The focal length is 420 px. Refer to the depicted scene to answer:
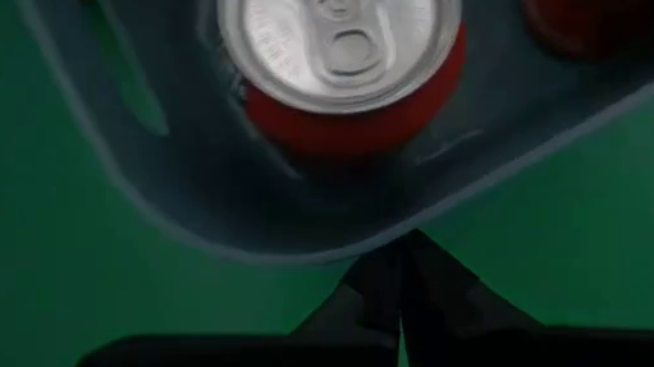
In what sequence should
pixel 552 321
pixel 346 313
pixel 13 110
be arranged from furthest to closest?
pixel 13 110 → pixel 552 321 → pixel 346 313

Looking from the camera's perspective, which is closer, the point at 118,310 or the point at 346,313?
the point at 346,313

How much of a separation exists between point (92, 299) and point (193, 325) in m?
0.053

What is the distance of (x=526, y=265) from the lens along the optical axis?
201 mm

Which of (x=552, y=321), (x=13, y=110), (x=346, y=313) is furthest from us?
(x=13, y=110)

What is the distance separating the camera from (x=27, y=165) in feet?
0.733

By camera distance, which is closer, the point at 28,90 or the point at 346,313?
the point at 346,313

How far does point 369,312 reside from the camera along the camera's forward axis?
0.063 metres

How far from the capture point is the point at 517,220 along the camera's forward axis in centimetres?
20.4

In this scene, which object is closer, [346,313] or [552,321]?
[346,313]

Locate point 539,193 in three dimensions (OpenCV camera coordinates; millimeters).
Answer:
(108, 5, 205)

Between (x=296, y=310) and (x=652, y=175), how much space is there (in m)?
0.194

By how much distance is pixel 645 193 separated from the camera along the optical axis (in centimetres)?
20.2

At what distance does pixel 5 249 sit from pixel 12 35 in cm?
11.8

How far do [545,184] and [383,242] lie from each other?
15.1cm

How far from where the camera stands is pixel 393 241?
94 mm

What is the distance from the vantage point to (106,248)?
0.706ft

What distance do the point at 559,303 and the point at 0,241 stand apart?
0.926 ft

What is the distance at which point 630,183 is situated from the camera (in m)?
0.203

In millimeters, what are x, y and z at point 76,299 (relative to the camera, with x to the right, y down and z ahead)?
(-124, 58, 212)

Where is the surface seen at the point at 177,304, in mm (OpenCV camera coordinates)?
(-74, 60, 209)

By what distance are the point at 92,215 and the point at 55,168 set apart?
0.109ft

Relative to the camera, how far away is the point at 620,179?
0.204 meters
